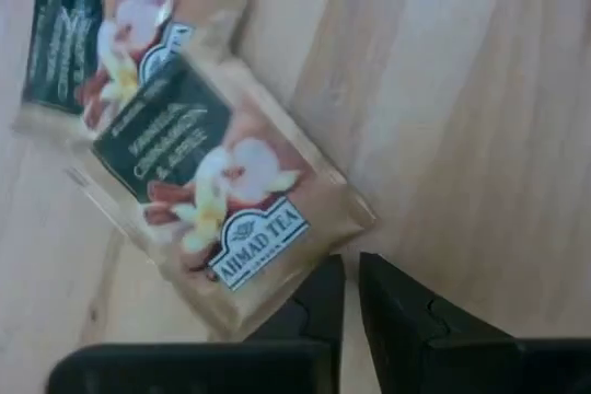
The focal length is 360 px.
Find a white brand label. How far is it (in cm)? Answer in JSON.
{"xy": [259, 231], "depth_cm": 11.1}
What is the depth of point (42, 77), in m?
0.130
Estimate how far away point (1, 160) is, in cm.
14.1
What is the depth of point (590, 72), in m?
0.091
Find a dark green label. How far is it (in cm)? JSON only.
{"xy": [152, 147], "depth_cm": 11.5}
